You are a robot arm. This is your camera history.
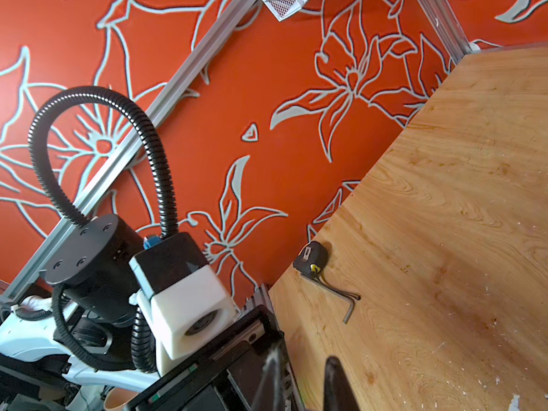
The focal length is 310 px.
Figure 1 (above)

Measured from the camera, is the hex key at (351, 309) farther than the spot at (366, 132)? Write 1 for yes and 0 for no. 0
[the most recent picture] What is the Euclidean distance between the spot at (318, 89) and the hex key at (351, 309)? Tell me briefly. Roughly 0.443 meters.
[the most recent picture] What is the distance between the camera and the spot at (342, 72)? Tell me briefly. 0.677 meters.
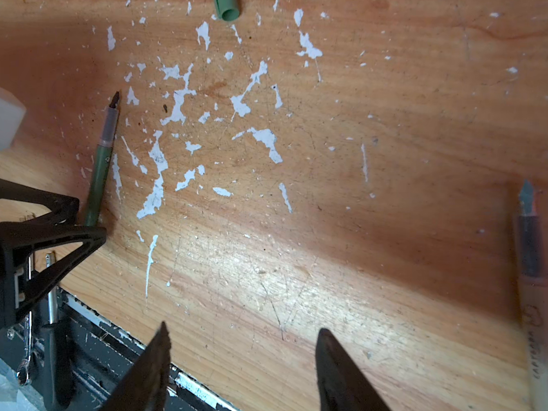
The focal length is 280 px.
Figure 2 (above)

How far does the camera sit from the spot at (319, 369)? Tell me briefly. Maybe 0.095 meters.
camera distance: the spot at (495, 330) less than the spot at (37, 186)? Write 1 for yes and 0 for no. 1
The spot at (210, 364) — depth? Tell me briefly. It's about 0.210 meters away.
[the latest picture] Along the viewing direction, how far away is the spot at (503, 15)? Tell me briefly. Around 0.142 meters.
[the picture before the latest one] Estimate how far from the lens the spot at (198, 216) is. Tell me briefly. Close to 0.708 meters.
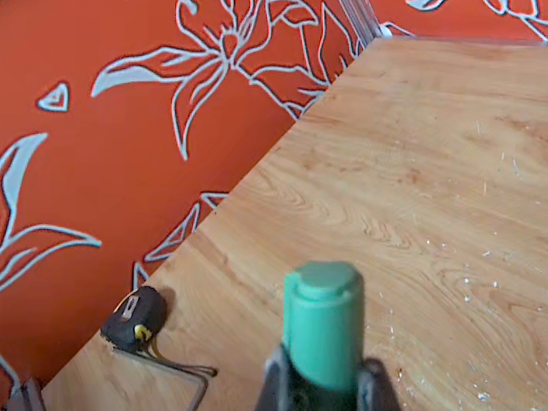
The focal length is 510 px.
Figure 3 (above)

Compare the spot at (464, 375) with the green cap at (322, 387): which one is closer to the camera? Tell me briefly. the green cap at (322, 387)
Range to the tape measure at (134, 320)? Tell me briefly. Roughly 0.689 meters from the viewpoint.
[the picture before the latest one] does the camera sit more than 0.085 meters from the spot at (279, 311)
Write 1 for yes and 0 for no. 1
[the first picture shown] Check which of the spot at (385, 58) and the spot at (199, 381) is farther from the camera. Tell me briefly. Farther: the spot at (385, 58)
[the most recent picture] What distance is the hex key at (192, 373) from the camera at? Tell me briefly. It's roughly 0.616 meters from the lens.
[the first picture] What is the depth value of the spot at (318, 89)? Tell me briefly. It's about 0.678 meters away.
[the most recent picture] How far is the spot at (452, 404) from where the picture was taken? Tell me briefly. It's about 0.429 meters away.
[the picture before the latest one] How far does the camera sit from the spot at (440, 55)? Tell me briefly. I'd say 0.150 meters.
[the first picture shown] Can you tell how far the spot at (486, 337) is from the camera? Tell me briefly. Roughly 0.335 meters.
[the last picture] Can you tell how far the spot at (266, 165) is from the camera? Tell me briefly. Estimated at 0.812 meters.
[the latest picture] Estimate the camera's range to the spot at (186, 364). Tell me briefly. 0.633 meters, roughly.
